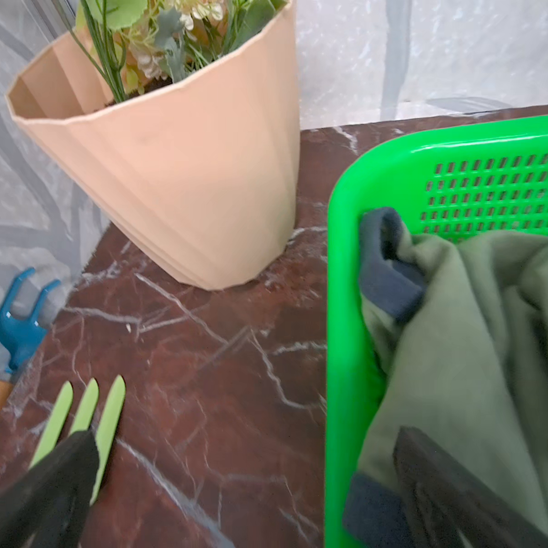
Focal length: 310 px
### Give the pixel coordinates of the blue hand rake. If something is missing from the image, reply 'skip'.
(20, 327)

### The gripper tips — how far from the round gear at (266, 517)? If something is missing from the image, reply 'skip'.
skip

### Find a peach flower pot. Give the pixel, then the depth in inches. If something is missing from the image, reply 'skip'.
(188, 190), 7.2 inches

